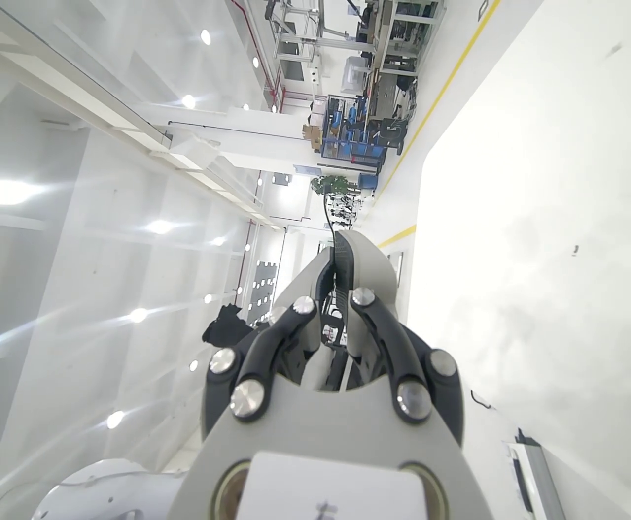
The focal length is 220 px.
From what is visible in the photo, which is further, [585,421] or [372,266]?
[585,421]

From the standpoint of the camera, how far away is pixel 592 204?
218 mm

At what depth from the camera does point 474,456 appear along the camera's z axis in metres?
1.227

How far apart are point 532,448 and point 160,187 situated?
605.1cm

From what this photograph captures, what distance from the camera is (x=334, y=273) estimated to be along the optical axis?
0.122 metres

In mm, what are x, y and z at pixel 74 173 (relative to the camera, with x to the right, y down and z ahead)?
(-3868, -1039, 3260)

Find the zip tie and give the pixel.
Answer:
(325, 212)

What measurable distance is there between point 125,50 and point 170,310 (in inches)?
190.27

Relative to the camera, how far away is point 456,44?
2217 mm

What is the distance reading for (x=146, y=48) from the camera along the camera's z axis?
12.402 ft

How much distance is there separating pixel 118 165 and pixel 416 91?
16.826ft

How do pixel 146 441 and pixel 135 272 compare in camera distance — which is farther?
pixel 146 441

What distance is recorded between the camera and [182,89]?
14.784 ft

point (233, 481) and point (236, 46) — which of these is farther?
point (236, 46)

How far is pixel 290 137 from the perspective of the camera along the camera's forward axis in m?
5.005

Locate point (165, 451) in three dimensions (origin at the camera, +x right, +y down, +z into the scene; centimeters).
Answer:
(-395.7, 489.9, 515.1)

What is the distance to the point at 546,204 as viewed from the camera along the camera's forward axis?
26.8 centimetres

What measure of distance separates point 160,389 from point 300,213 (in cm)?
582.1
